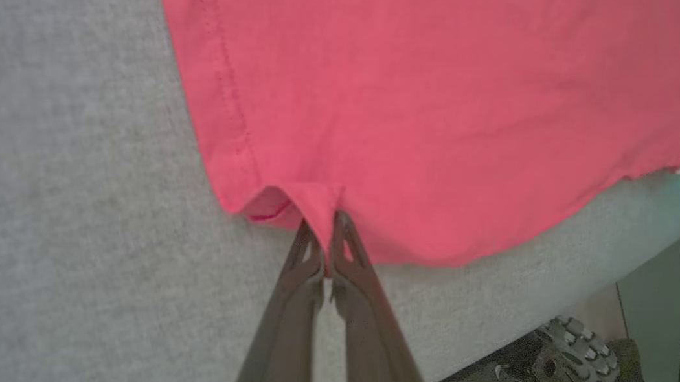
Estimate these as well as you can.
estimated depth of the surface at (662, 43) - 22 cm
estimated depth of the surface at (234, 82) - 11 cm
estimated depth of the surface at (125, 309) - 10 cm
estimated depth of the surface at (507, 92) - 16 cm
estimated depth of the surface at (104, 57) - 10 cm
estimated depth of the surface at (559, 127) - 18 cm
